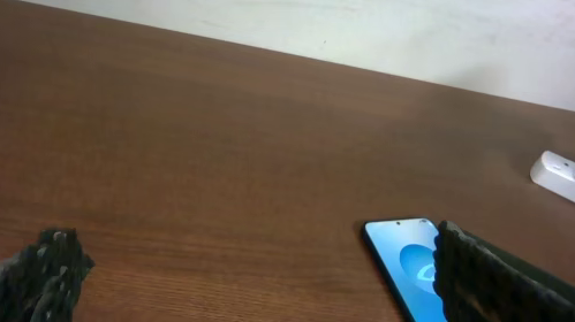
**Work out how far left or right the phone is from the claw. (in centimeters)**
right by 11.8 cm

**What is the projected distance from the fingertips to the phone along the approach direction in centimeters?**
17.2 cm

